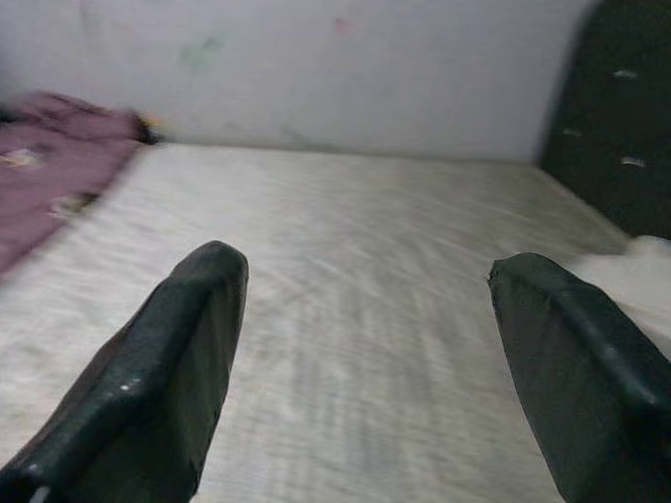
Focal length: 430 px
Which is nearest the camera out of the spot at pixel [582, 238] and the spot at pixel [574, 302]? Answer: the spot at pixel [574, 302]
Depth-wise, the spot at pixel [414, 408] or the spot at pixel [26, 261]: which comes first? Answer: the spot at pixel [414, 408]
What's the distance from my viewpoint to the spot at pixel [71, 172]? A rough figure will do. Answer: 1.02 meters
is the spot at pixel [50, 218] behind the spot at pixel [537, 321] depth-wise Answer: yes
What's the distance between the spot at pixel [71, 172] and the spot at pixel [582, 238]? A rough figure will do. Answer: 1.22 meters
